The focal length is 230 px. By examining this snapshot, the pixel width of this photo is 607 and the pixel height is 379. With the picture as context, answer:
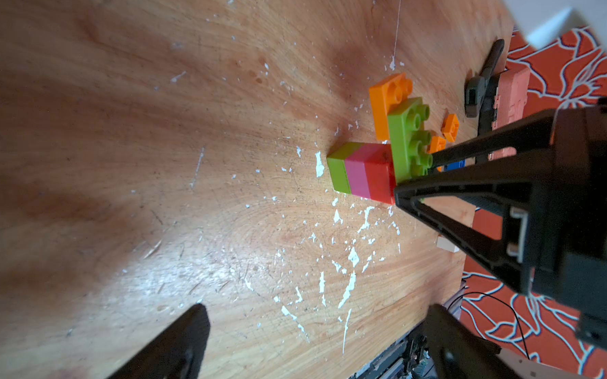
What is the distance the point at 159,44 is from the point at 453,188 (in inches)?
6.89

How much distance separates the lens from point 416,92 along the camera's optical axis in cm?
28.1

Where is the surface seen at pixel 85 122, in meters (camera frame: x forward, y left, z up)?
(0.099, 0.090, 0.026)

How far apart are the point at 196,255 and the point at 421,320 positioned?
1.538ft

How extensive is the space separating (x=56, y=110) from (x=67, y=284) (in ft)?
0.222

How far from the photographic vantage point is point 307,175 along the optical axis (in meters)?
0.183

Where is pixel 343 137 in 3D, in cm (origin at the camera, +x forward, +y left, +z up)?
(20.4, -3.7, 4.4)

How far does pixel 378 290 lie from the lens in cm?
29.5

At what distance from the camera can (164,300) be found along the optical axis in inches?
5.14

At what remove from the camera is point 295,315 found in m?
0.201

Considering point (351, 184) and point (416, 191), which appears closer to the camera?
point (416, 191)

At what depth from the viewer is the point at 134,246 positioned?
117mm

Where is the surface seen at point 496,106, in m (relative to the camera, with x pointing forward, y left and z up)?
(0.457, -0.407, 0.164)

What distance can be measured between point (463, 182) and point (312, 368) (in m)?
0.216

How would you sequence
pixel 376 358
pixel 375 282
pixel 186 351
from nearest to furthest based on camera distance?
pixel 186 351 < pixel 375 282 < pixel 376 358

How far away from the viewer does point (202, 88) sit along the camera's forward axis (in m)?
0.124

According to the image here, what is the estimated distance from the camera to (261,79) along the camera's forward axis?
5.67 inches

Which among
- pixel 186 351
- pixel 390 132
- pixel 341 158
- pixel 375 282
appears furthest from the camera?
pixel 375 282

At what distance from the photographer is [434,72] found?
30.8 cm

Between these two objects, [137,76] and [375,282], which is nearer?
[137,76]

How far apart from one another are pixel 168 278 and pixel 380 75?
0.770 ft

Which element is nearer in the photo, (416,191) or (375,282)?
(416,191)

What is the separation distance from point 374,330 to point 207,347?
23.7 centimetres
